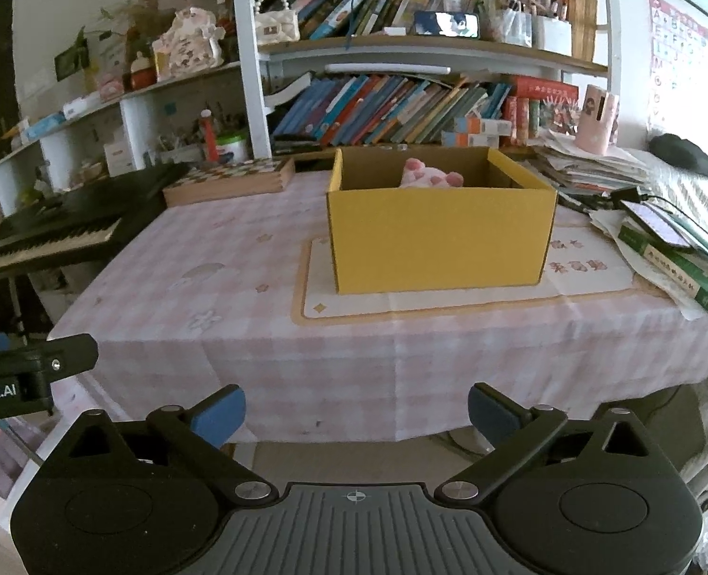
The segment joining the surface at x=447, y=452 and the surface at x=165, y=204 has a length of 39.7 in.
From the camera's viewpoint, the farther of the surface at x=406, y=16 and the surface at x=529, y=249 is the surface at x=406, y=16.
distance from the surface at x=406, y=16 to the surface at x=214, y=349 is roughly 33.2 in
